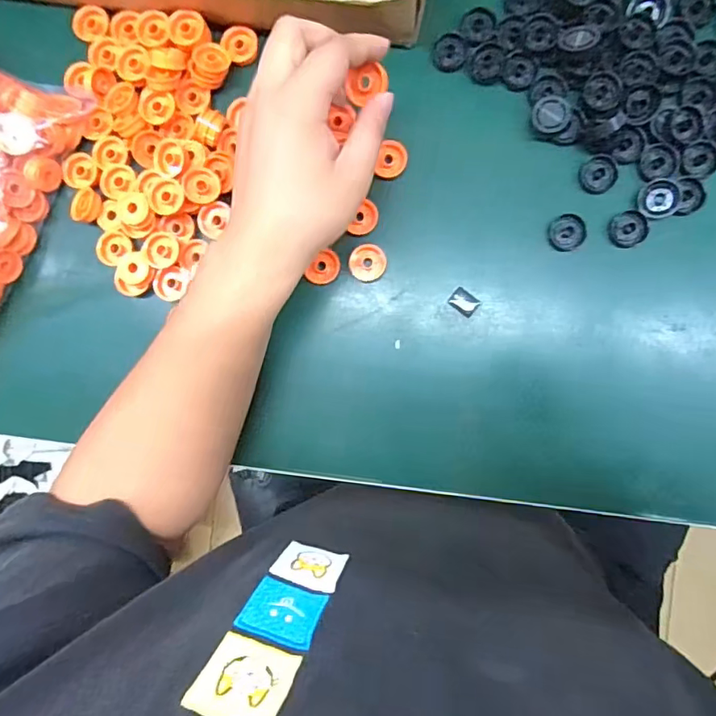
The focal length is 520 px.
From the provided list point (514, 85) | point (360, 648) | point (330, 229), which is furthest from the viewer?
point (514, 85)

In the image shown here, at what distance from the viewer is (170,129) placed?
14.93 inches

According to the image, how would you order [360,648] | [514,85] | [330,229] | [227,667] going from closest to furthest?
[227,667] → [360,648] → [330,229] → [514,85]

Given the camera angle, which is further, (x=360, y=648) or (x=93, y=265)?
(x=93, y=265)

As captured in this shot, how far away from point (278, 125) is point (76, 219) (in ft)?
0.671

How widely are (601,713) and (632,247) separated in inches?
11.47

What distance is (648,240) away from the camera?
36.9 cm

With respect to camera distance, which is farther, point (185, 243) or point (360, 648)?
point (185, 243)

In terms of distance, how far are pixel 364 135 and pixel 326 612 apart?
0.839 ft

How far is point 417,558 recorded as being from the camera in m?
0.311

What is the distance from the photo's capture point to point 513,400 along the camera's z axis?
0.365 metres

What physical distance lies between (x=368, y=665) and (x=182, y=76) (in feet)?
1.288

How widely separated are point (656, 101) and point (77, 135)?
412 mm

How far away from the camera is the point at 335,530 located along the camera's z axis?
0.334 m

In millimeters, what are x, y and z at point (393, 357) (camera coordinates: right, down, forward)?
(26, 0, 381)

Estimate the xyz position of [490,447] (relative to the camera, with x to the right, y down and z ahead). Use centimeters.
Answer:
(9.4, 6.4, 36.7)

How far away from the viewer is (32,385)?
0.417m

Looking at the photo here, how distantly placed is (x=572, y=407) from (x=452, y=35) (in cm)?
27.7

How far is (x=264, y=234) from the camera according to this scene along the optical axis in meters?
0.284

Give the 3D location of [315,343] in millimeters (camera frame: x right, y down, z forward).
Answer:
(-32, -11, 385)

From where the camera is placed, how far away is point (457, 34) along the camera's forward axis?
1.210 feet

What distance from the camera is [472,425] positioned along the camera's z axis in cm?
37.1
